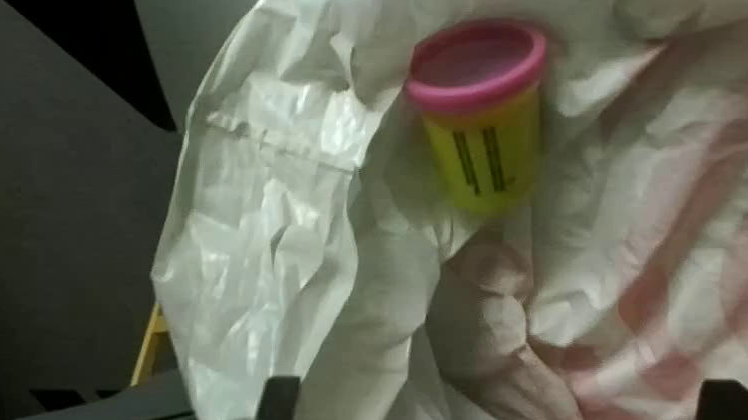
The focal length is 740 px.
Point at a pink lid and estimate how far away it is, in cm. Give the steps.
Pixel: (480, 58)
Opposite edges: (410, 66), (542, 66)
Apparent size = 542 - 410 = 132 px
Physical size: about 4.4 cm
Distance = focal length * physical size / apparent size = 740 * 4.4 / 132 = 24.7 cm
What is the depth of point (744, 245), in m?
0.28
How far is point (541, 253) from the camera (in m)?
0.32
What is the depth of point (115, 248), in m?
2.69
